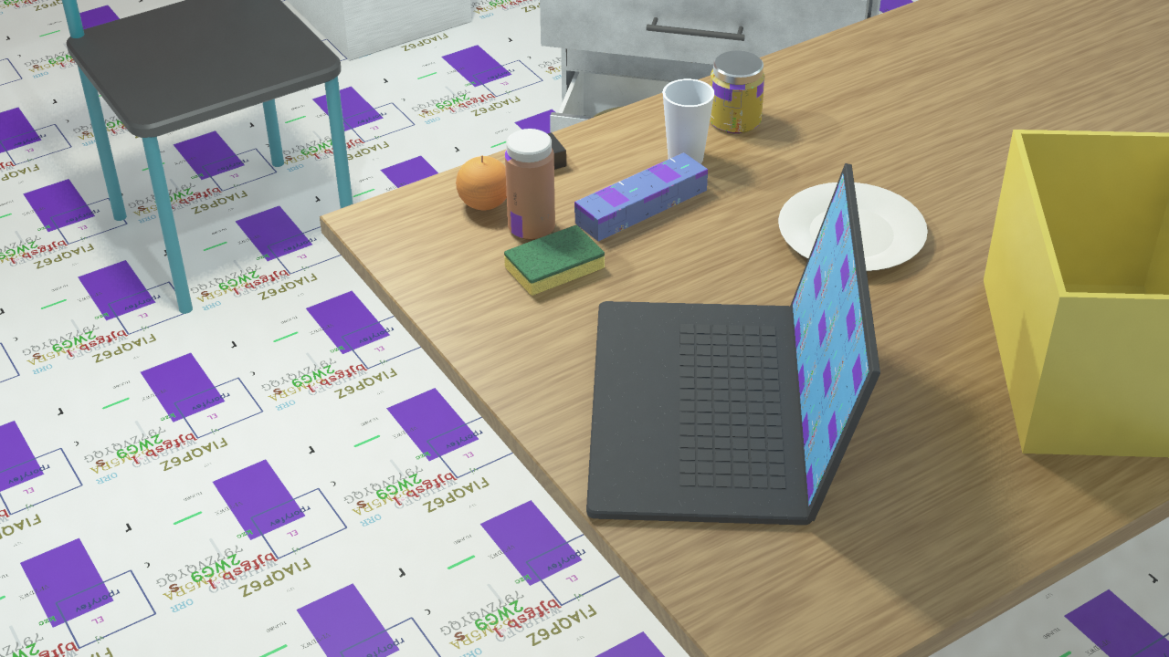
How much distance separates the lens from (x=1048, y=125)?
2.257 m

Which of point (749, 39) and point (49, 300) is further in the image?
point (49, 300)

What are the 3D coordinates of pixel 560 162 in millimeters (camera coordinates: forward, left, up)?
(2177, 32, 221)

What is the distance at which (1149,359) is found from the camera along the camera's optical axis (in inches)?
65.98

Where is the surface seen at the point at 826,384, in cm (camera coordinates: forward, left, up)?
(170.4, -25.3, -5.9)

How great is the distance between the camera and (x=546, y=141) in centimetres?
199.3

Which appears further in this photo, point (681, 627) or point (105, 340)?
point (105, 340)

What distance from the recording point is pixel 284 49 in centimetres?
326.1

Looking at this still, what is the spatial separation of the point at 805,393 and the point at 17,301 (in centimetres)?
214.2

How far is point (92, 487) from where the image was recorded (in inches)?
117.27

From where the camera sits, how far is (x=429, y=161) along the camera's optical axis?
3.765 m

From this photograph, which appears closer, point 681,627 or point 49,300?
point 681,627

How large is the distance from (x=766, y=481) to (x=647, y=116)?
72.8 centimetres

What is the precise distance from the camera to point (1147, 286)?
6.463 feet

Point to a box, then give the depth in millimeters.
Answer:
(640, 196), 2074 millimeters

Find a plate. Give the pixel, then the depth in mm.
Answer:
(879, 221), 2084 mm

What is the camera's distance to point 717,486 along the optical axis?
1717mm

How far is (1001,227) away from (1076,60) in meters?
0.601

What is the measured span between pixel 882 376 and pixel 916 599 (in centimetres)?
33.0
